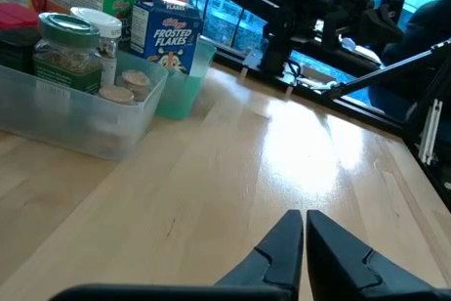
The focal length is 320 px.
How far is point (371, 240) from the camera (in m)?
0.37
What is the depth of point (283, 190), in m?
0.38
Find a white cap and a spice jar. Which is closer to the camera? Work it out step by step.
White cap: pixel (109, 24), depth ≈ 29.8 cm
Spice jar: pixel (66, 57), depth ≈ 26.0 cm
Comparison: 26.0 < 29.8
Closer to the camera: spice jar
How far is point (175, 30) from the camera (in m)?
0.39
